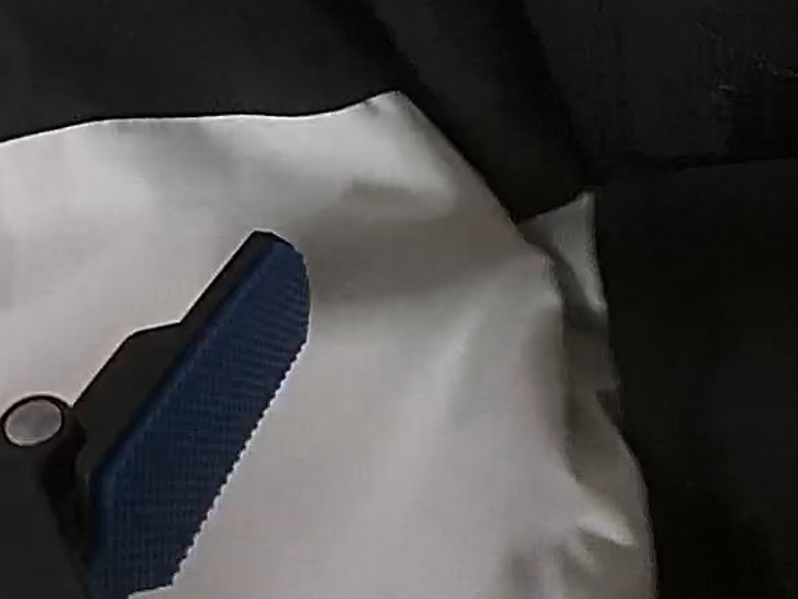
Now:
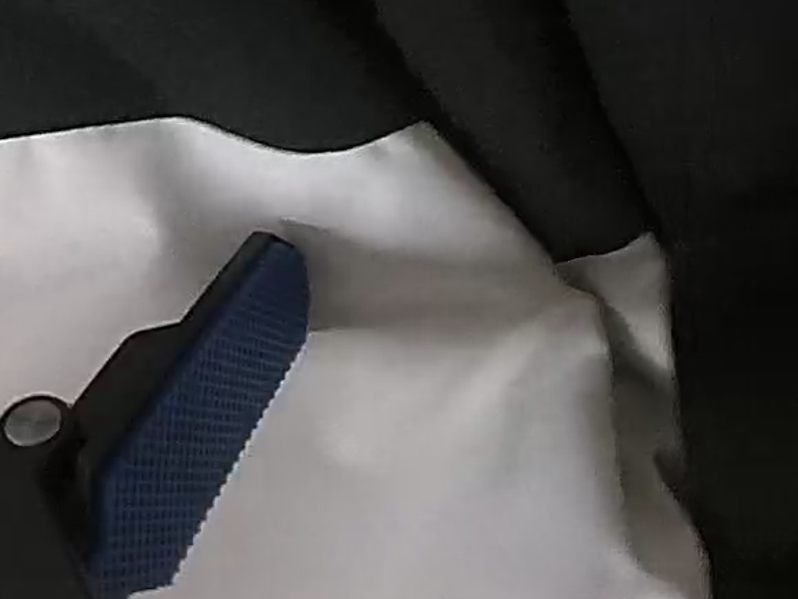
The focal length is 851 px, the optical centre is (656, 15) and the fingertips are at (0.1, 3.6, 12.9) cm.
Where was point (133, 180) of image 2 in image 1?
[147, 163]
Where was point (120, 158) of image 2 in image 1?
[137, 145]
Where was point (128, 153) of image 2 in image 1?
[144, 141]
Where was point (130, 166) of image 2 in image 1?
[145, 151]
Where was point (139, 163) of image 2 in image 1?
[154, 149]
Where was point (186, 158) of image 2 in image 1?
[195, 142]
